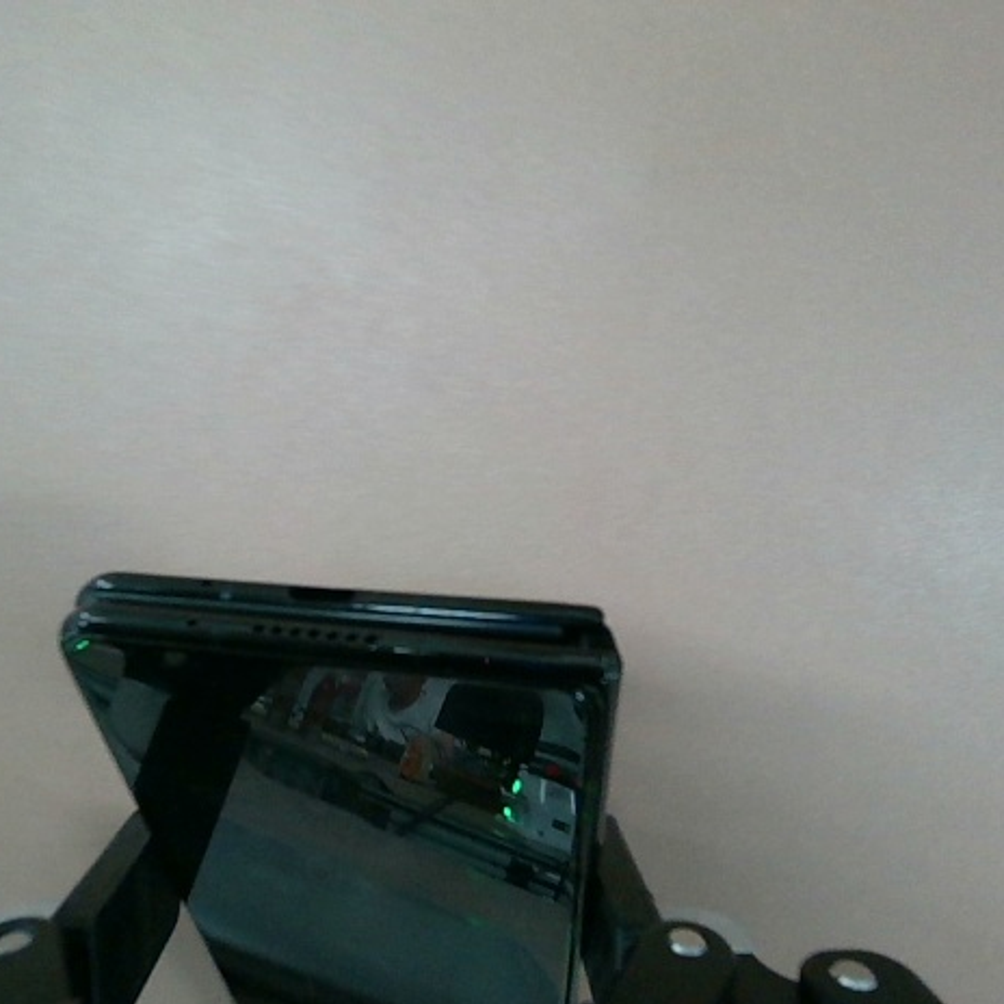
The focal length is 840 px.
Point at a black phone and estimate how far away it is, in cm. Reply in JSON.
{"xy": [368, 784], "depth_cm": 12.5}
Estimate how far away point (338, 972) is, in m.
0.154
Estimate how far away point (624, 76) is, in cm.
20.0
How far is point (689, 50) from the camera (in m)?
0.200
